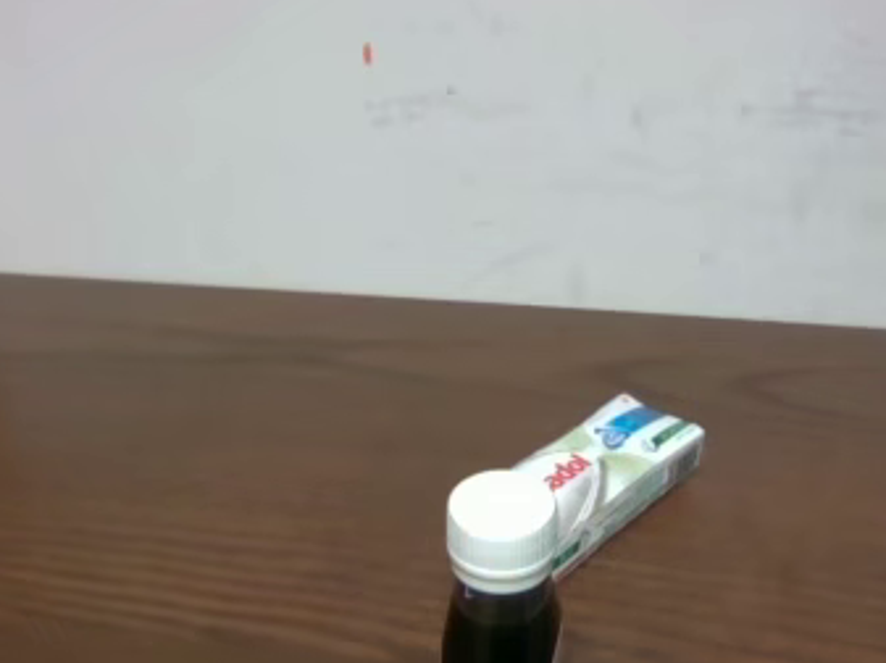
### The dark bottle near [506, 609] is how far from the white cap near [506, 530]?
Around 0.9 in

### The white cap: how wide?
Around 1.1 in

